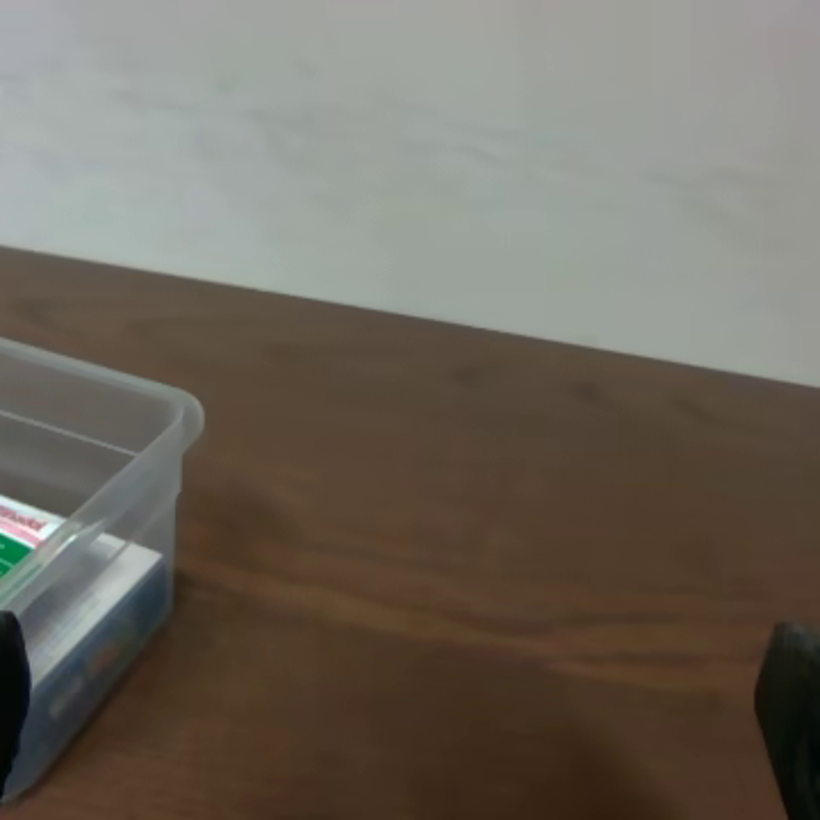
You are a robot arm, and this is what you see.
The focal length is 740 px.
Prompt: how far ahead along the gripper direction is the container at (46,429)
Give it in mm.
Response: 209

Prompt: What's the left-right separation from the fingertips to the container at (46,429) (mm)?
Response: 149 left

